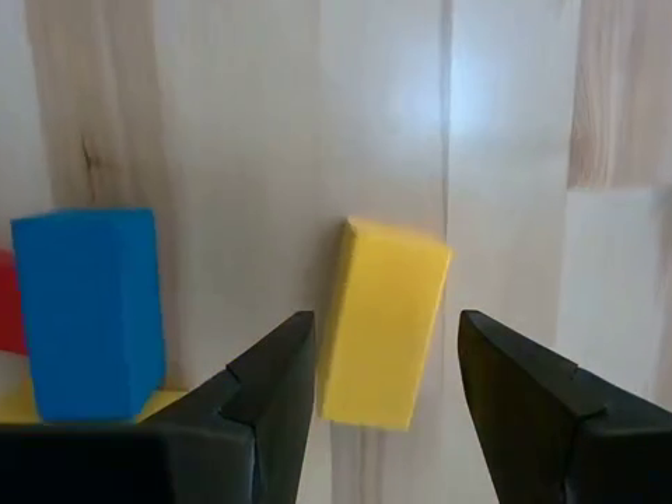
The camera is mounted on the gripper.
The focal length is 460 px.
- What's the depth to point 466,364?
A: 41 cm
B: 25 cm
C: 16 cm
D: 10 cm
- D: 10 cm
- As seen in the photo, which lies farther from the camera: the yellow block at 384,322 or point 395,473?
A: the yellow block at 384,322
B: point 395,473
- B: point 395,473
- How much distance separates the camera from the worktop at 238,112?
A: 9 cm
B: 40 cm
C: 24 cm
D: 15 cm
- D: 15 cm
